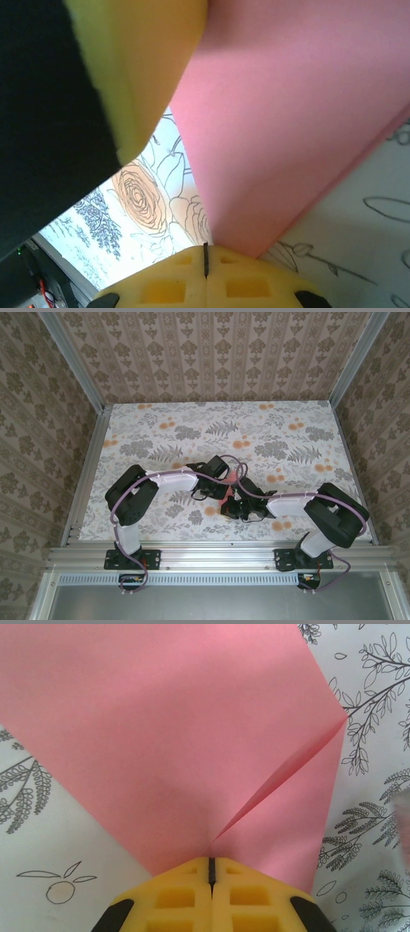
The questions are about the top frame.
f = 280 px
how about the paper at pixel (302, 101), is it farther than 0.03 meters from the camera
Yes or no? Yes
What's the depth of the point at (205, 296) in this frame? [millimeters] Close to 61 millimeters.
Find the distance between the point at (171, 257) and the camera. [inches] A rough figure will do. The depth is 3 inches.
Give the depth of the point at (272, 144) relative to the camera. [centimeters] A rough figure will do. That's 6 centimeters.
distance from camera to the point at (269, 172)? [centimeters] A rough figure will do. About 7 centimeters from the camera.
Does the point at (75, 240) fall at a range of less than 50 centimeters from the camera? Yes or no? Yes
